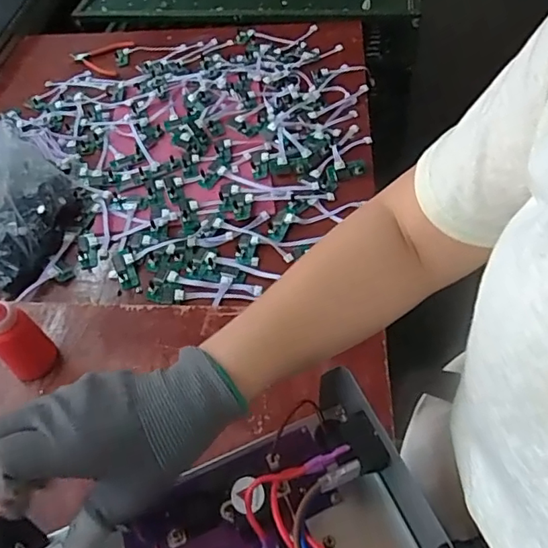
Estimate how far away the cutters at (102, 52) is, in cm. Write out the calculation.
Endpoints: (75, 62), (135, 43)
True span ≈ 13.5 cm
Span in the image = √((135 − 75)² + (62 − 43)²) = 63 px
Focal length ≈ 530 px
Distance = focal length × true span / span in the image = 530 × 13.5 / 63 = 113.6 cm
